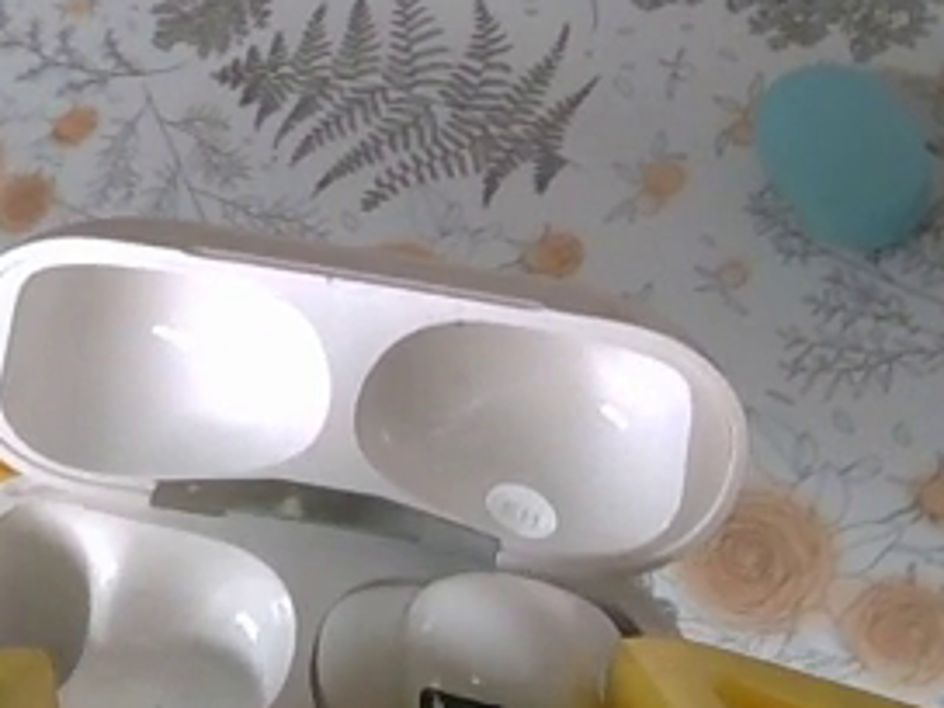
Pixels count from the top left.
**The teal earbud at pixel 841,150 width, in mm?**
approximately 45 mm

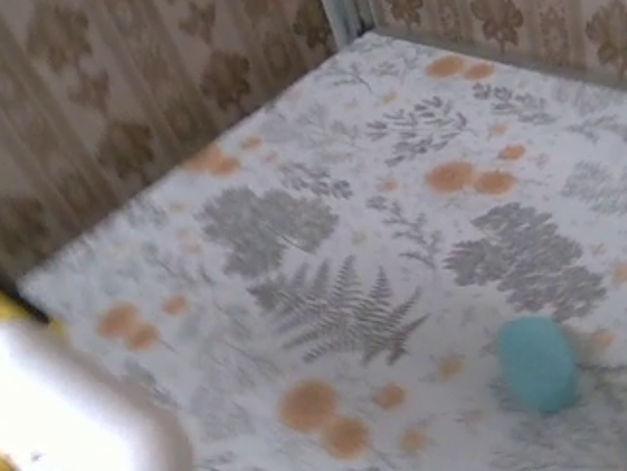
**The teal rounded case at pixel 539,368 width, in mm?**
approximately 42 mm

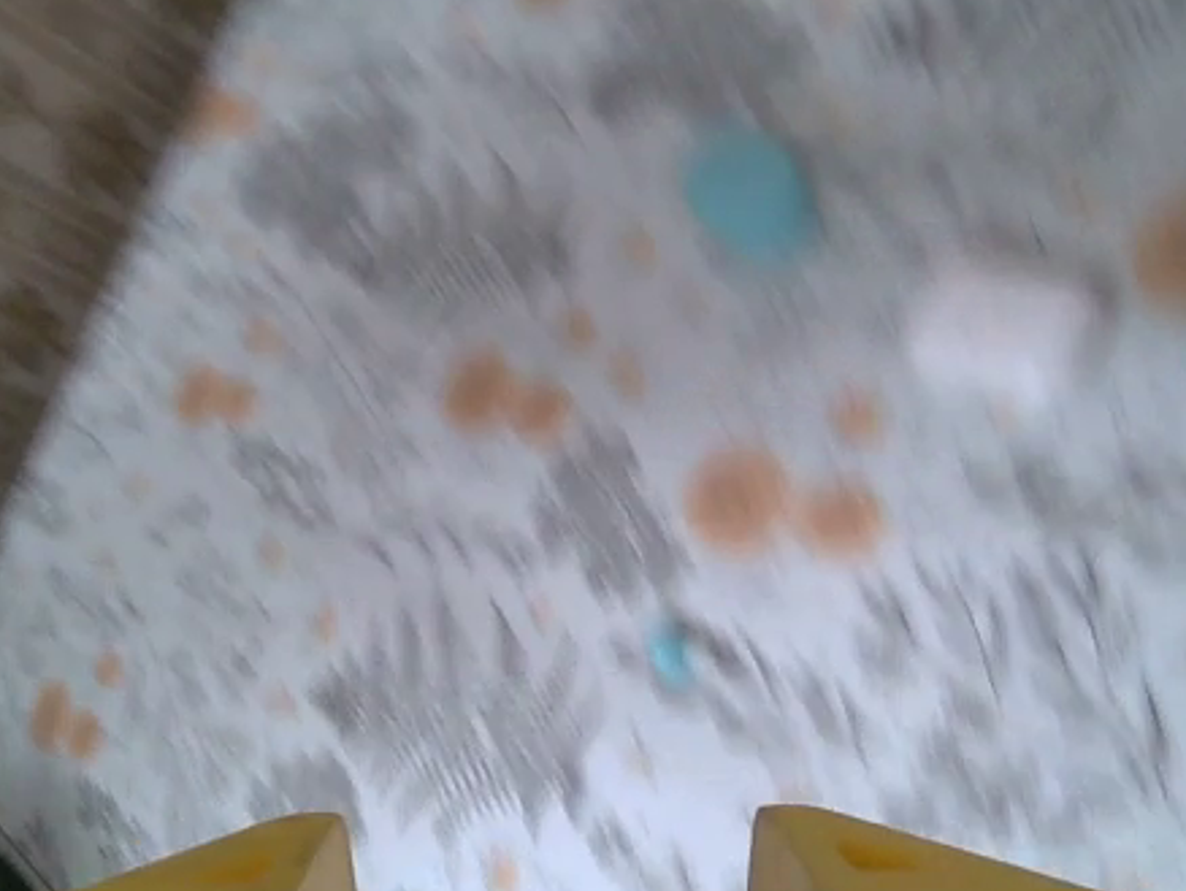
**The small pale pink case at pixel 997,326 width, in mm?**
approximately 55 mm

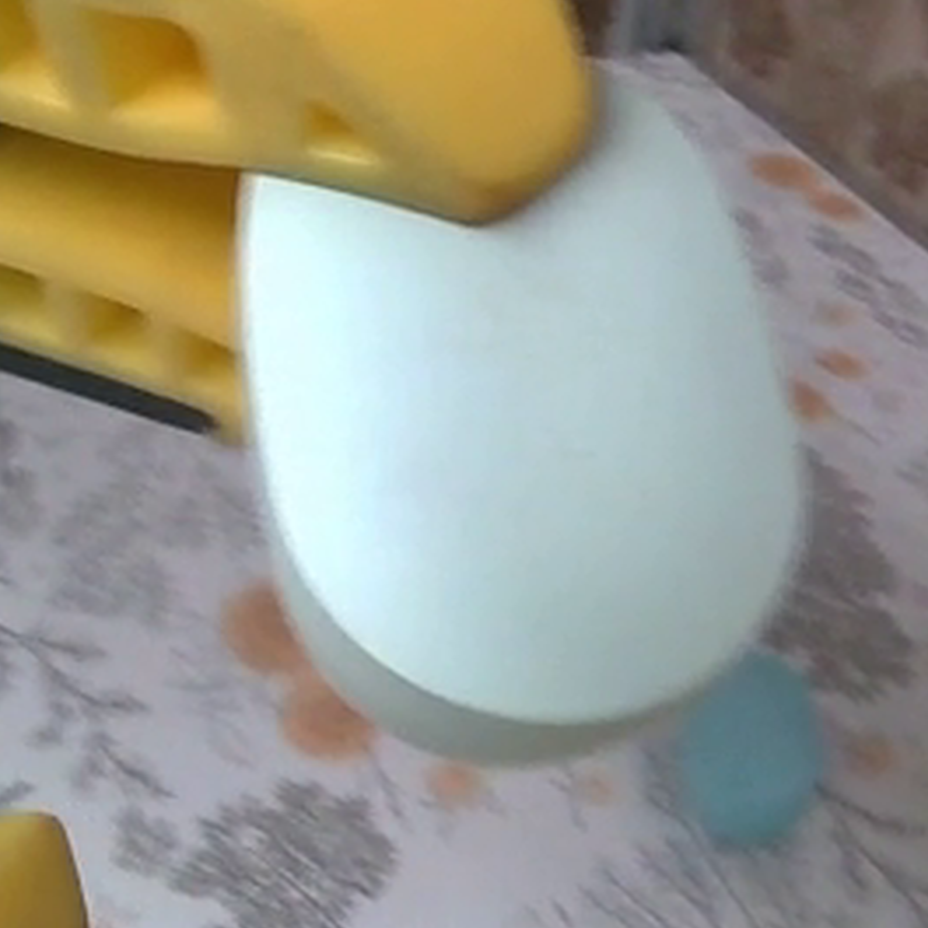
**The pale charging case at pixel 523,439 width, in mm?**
approximately 39 mm

